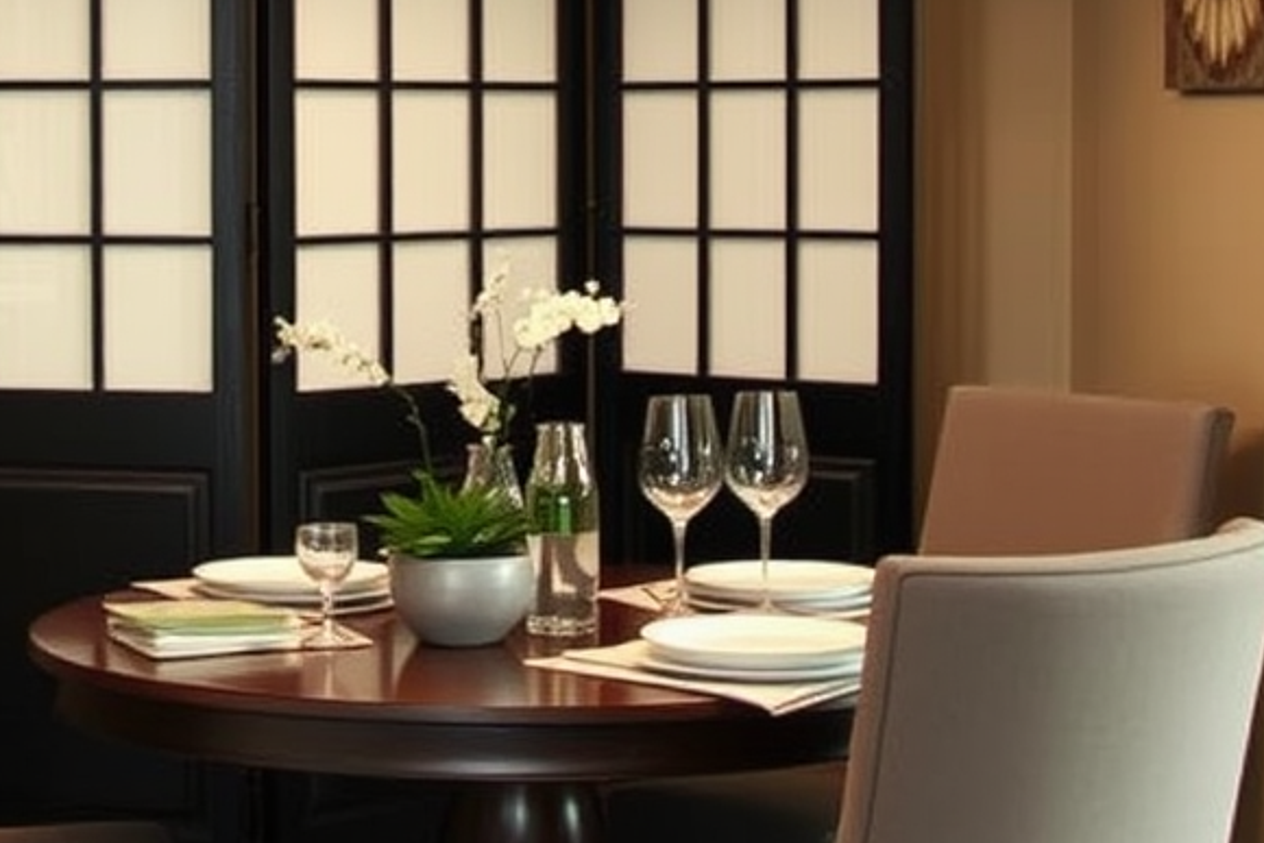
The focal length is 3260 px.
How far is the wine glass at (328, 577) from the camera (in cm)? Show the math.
Opposite edges: (323, 521), (331, 649)
Actual span: about 14.5 cm
Span in pixels = sqrt((331 - 323)^2 + (649 - 521)^2) = 128 px
Depth = focal length * actual span / span in pixels = 3260 * 14.5 / 128 = 369.3 cm
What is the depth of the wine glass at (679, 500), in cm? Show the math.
Opposite edges: (679, 392), (679, 606)
Actual span: about 23.8 cm
Span in pixels = 606 - 392 = 214 px
Depth = focal length * actual span / span in pixels = 3260 * 23.8 / 214 = 362.6 cm
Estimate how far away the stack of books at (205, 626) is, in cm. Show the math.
Opposite edges: (106, 629), (307, 629)
Actual span: about 21.8 cm
Span in pixels = 307 - 106 = 201 px
Depth = focal length * actual span / span in pixels = 3260 * 21.8 / 201 = 353.6 cm
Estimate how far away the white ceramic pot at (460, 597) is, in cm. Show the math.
Opposite edges: (391, 597), (532, 597)
Actual span: about 15.3 cm
Span in pixels = 532 - 391 = 141 px
Depth = focal length * actual span / span in pixels = 3260 * 15.3 / 141 = 353.7 cm
